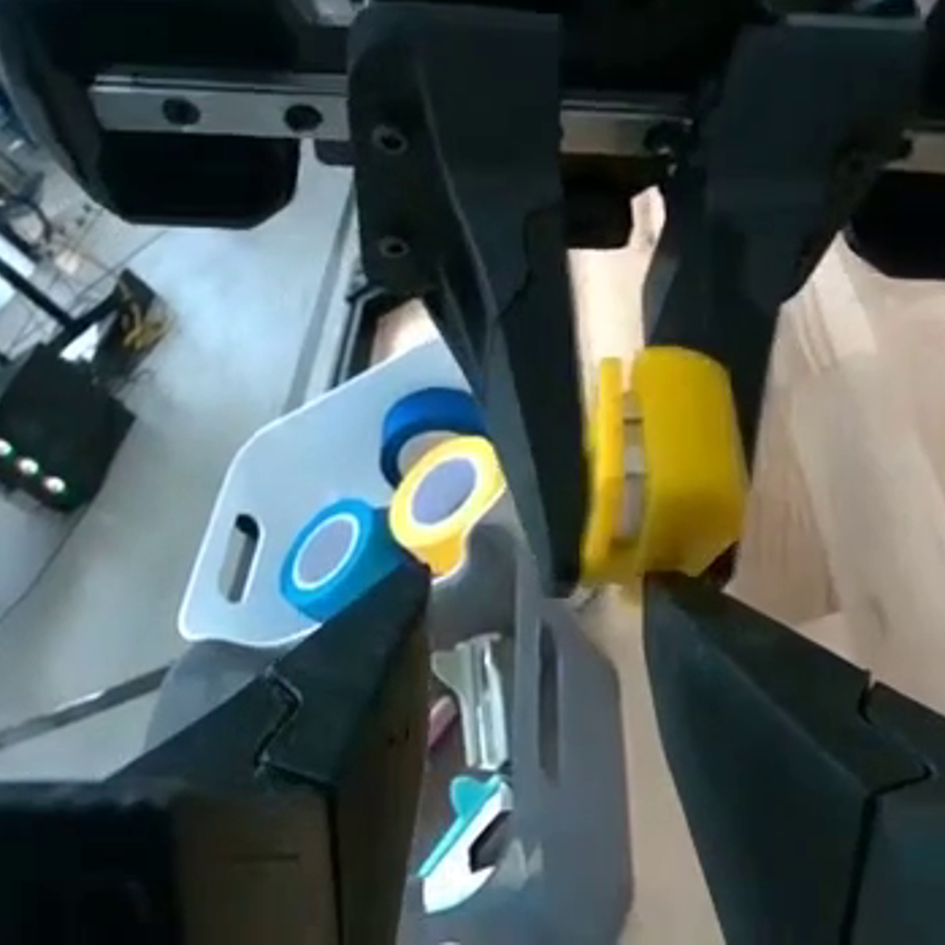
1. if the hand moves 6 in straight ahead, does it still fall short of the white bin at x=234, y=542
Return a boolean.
true
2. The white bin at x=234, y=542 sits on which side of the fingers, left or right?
left
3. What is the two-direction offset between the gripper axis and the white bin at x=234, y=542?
left: 5.6 in and down: 5.7 in
